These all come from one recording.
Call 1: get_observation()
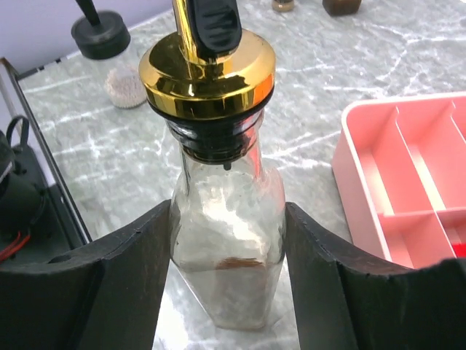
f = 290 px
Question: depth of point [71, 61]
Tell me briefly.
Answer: 47 cm.

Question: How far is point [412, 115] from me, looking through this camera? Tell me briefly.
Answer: 31 cm from the camera.

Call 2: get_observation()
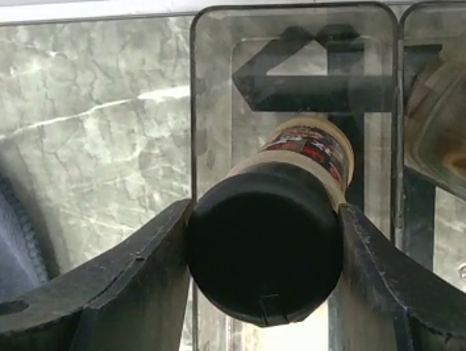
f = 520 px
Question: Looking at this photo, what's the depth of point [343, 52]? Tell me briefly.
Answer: Close to 24 cm.

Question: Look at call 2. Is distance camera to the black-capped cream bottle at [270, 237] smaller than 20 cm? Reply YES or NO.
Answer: YES

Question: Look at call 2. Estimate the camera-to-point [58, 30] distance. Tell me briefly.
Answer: 28 cm, roughly.

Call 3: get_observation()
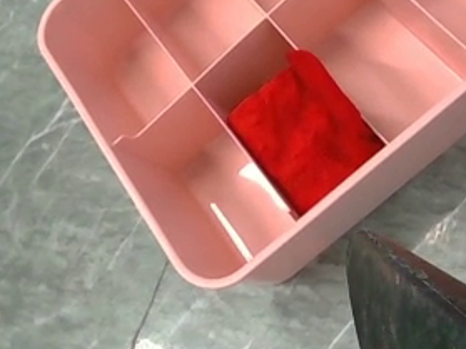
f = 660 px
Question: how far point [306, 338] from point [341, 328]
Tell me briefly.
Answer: Roughly 2 cm in a straight line.

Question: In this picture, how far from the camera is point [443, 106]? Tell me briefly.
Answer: About 31 cm.

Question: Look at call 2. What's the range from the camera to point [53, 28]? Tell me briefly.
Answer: Estimated at 28 cm.

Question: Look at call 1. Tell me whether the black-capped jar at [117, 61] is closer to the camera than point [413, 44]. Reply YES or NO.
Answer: YES

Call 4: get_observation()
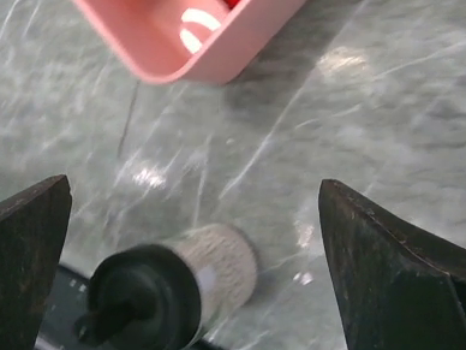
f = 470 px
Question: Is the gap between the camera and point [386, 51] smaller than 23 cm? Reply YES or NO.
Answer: NO

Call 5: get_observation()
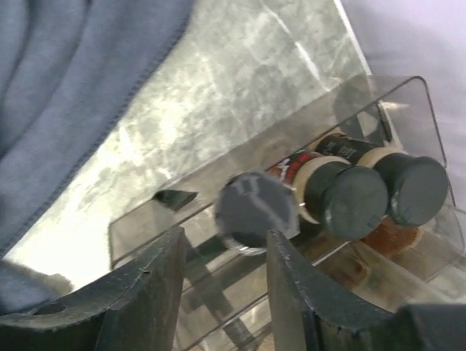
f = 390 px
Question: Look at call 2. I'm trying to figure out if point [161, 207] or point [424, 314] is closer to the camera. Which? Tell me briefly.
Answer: Point [424, 314].

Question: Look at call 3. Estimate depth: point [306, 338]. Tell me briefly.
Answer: Close to 39 cm.

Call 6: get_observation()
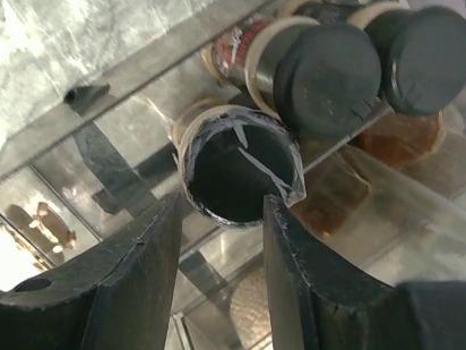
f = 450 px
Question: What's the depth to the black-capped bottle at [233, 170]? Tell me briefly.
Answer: It's 16 cm away.

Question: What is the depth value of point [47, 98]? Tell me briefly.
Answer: It's roughly 22 cm from the lens.

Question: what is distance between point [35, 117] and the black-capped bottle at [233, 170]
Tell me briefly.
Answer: Somewhere around 12 cm.

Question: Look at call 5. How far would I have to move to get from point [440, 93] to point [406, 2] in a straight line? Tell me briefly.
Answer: It's about 7 cm.

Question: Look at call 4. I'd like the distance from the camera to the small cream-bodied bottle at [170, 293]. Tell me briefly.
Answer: The depth is 24 cm.

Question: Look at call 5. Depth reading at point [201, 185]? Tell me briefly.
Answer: Depth: 26 cm.

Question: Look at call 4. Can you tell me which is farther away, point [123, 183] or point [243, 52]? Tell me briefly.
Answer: That would be point [123, 183].

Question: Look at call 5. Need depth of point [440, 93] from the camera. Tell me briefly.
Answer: About 30 cm from the camera.

